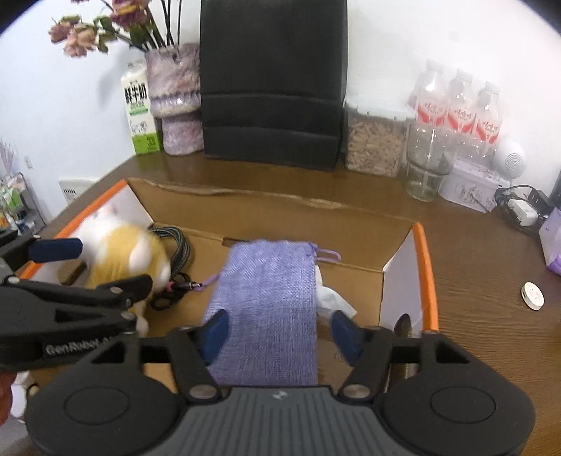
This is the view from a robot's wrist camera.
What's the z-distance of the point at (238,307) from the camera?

20.9 cm.

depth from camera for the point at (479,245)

28.8 cm.

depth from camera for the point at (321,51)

29.5 cm.

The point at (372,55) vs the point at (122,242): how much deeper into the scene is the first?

18.1 cm.

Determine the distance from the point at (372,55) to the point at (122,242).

49.4 cm.

